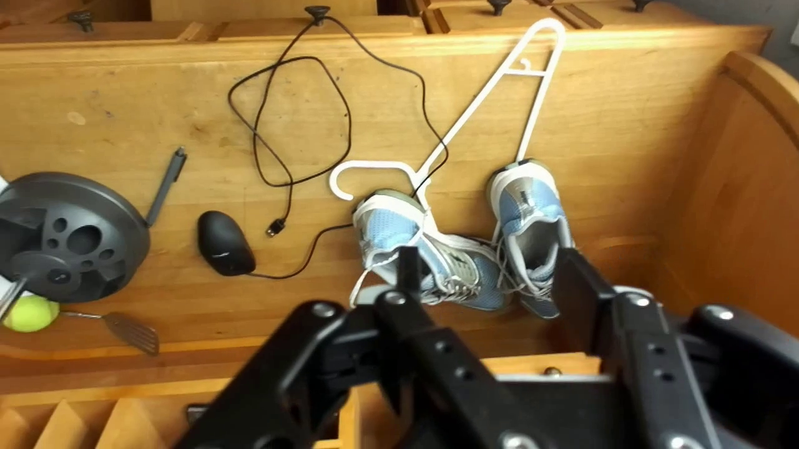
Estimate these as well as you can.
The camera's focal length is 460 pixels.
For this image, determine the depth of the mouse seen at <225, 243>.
It's about 60.3 cm away.
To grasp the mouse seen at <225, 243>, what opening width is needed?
Probably around 6.1 cm.
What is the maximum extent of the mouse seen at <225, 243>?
10.0 cm end to end.
